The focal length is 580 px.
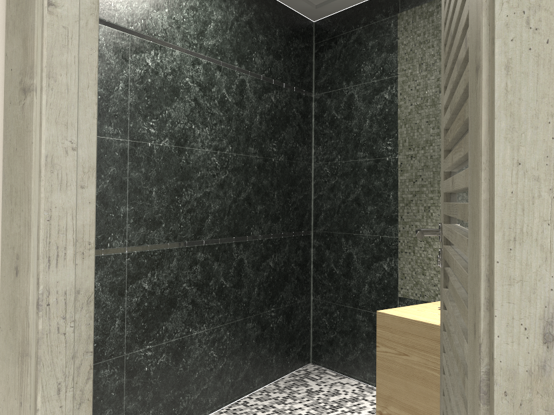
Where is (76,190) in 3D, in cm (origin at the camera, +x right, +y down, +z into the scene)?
(-49, -4, 156)

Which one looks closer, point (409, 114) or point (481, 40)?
point (481, 40)

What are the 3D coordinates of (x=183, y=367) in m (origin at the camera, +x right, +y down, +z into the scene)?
(-0.53, 0.92, 3.53)

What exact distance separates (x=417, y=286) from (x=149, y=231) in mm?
1690

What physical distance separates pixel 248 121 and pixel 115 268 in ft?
4.66

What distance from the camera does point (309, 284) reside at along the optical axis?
4768mm

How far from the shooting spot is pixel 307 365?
4.74 m

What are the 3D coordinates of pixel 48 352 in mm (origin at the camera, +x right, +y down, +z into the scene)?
(-535, 345, 1514)

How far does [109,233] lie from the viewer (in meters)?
3.07

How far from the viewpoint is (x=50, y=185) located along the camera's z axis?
4.95 ft

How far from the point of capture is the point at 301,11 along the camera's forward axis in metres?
4.53

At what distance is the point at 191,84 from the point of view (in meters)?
3.55

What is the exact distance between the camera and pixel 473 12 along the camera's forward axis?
954mm

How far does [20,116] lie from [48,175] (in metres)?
0.17

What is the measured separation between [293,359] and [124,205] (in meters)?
2.05

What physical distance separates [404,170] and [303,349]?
5.72 feet

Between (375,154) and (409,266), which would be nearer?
(409,266)

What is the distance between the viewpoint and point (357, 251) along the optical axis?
4.27 meters

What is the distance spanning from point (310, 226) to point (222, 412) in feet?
5.30

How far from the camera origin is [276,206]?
4.33 metres

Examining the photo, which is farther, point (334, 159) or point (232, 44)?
point (334, 159)

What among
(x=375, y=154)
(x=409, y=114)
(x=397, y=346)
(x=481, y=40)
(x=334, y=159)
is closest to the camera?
(x=481, y=40)

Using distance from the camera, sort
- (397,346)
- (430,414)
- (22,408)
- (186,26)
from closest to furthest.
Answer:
(22,408) → (430,414) → (397,346) → (186,26)
